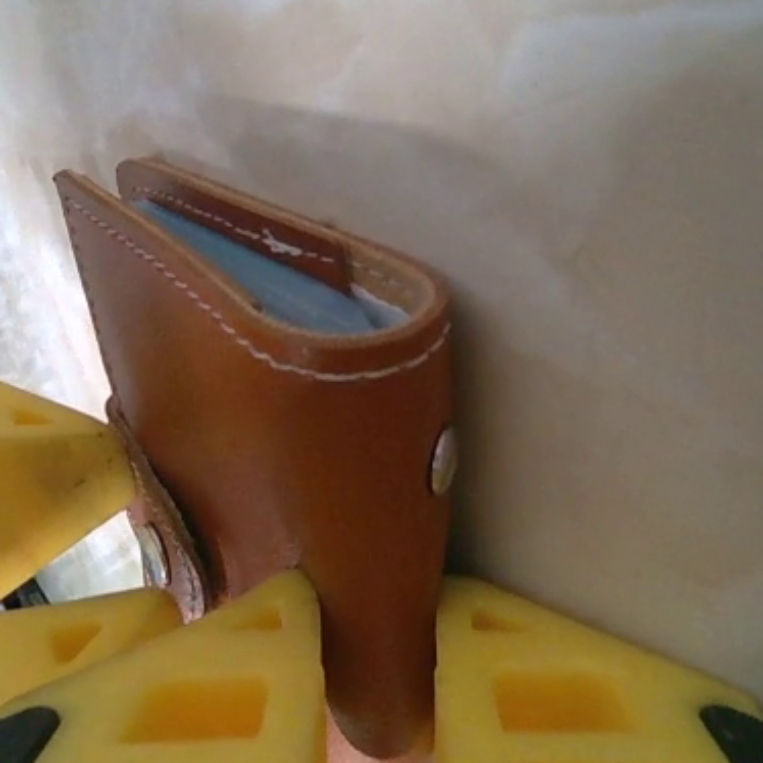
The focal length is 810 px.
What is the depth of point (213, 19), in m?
0.095
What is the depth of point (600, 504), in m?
0.071
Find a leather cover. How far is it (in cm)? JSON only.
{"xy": [286, 439], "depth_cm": 7.2}
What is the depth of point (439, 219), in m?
0.075
